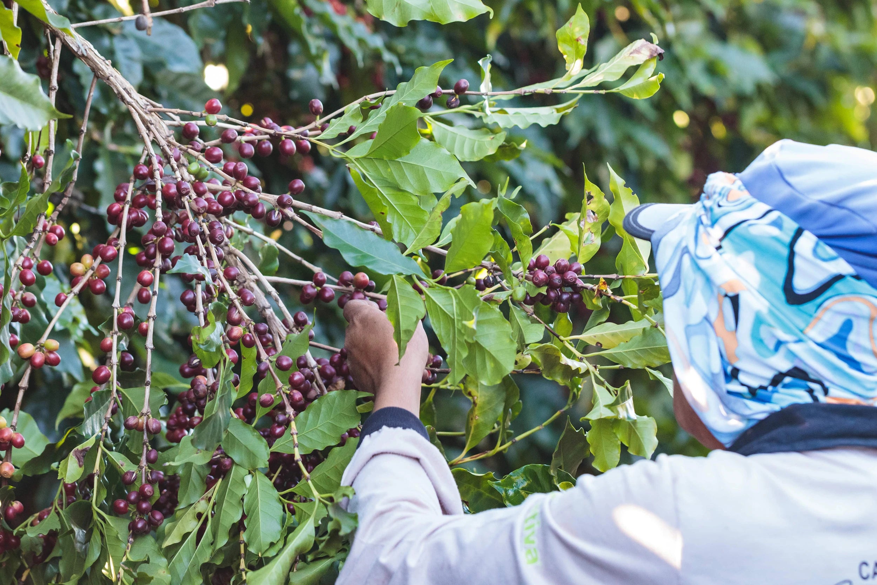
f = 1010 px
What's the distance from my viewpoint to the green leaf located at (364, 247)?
39.5 in.

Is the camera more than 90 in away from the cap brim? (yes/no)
No.

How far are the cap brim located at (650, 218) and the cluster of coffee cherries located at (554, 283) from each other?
4.9 in.

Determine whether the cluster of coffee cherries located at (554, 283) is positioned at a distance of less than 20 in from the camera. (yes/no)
No.

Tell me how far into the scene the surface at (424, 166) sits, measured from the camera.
41.1 in.

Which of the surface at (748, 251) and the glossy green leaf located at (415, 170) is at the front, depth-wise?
The surface at (748, 251).

